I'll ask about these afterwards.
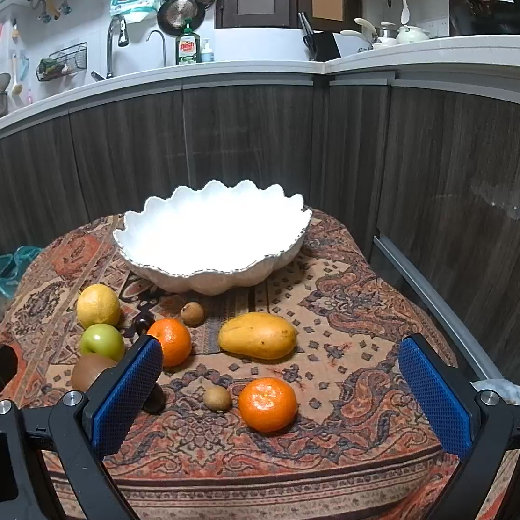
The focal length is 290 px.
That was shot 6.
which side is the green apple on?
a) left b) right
a) left
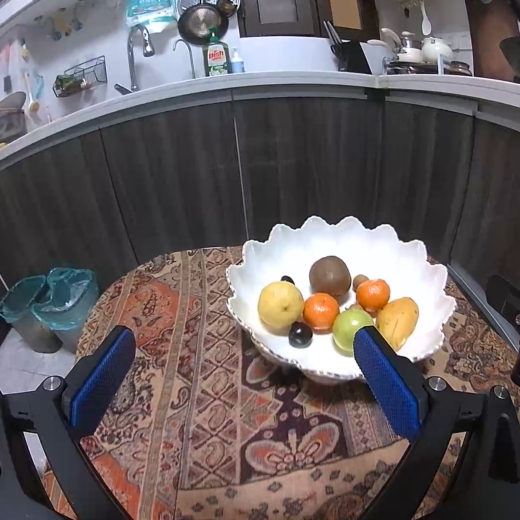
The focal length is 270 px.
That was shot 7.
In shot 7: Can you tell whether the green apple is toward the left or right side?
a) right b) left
a) right
